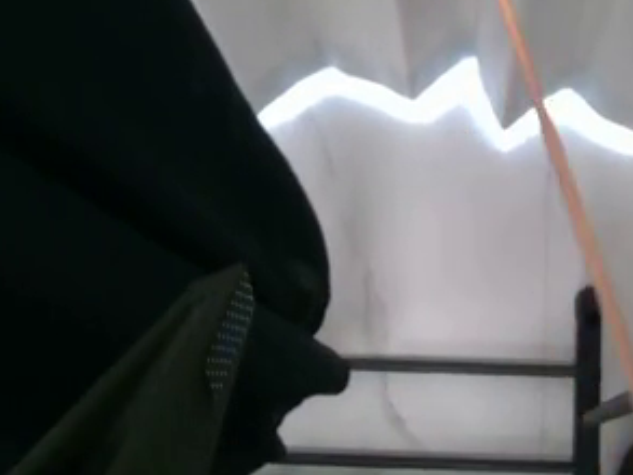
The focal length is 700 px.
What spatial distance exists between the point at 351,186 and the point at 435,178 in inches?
5.59

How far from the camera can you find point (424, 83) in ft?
3.91

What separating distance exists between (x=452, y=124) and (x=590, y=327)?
1.377ft

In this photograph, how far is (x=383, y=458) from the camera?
103.8 centimetres

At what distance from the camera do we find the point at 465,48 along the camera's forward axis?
43.93 inches

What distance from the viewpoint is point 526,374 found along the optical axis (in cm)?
104.2

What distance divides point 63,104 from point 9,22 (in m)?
0.05

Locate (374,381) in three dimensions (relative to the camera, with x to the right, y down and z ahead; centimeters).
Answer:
(9.3, 22.4, 108.5)

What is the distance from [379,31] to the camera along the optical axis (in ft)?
3.52

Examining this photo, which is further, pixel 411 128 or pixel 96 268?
pixel 411 128

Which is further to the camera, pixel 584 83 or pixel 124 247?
pixel 584 83

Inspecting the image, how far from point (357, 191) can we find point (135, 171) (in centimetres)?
79.4

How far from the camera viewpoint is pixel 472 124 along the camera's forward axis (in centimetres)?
119.4

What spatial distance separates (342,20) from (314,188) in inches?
11.01

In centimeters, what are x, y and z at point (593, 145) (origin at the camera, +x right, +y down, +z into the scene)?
(46.6, -15.9, 113.5)

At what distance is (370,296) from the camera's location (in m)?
1.14

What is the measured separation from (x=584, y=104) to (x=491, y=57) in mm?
188

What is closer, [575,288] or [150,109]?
[150,109]

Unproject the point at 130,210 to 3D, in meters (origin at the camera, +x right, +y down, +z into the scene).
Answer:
(-0.103, -0.014, 0.432)

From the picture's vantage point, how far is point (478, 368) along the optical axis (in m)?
1.06

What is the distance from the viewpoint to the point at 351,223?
1.18 m
